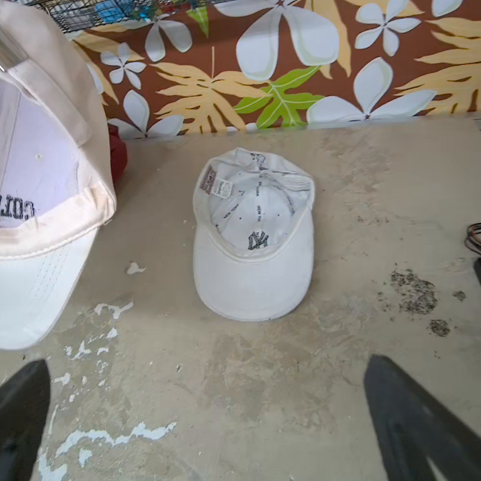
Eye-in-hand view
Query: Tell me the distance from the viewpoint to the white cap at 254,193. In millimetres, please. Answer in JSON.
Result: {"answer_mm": 527}
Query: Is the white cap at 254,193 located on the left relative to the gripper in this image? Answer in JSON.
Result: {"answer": false}
